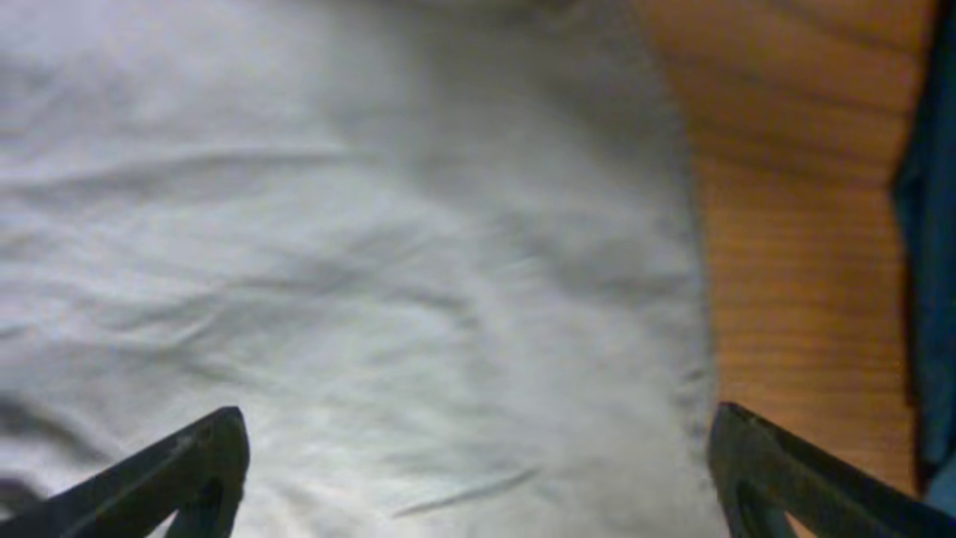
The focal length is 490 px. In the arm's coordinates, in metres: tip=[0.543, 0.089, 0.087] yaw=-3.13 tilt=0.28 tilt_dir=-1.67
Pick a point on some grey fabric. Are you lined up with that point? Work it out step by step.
Grey fabric: pixel (350, 230)
Going straight down, the gripper lands at: (467, 320)
Offset right in the picture ≈ -0.044 m
Offset up in the picture ≈ 0.036 m
Picture right, in the arm's axes = (cos(yaw), sin(yaw)) = (cos(-3.13), sin(-3.13)) = (-1.000, -0.012)
Picture up, in the arm's axes = (-sin(yaw), cos(yaw)) = (0.012, -1.000)
Move = offset right × picture right + offset up × picture up = -0.044 × (-1.000, -0.012) + 0.036 × (0.012, -1.000) = (0.044, -0.035) m
New position = tip + move = (0.543, 0.089) + (0.044, -0.035) = (0.587, 0.054) m
Length of the move = √(0.044² + (-0.035)²) = 0.056 m
Lined up (within 0.02 m)? 0.056 ≥ 0.02, so no
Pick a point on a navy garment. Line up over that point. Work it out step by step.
Navy garment: pixel (923, 193)
Going straight down, the gripper lands at: (467, 320)
Offset right in the picture ≈ 0.170 m
Offset up in the picture ≈ 0.049 m
Picture right, in the arm's axes = (cos(yaw), sin(yaw)) = (cos(-3.13), sin(-3.13)) = (-1.000, -0.012)
Picture up, in the arm's axes = (-sin(yaw), cos(yaw)) = (0.012, -1.000)
Move = offset right × picture right + offset up × picture up = 0.170 × (-1.000, -0.012) + 0.049 × (0.012, -1.000) = (-0.169, -0.051) m
New position = tip + move = (0.543, 0.089) + (-0.169, -0.051) = (0.374, 0.038) m
Length of the move = √((-0.169)² + (-0.051)²) = 0.177 m
Already lined up (within 0.02 m)? 0.177 ≥ 0.02, so no
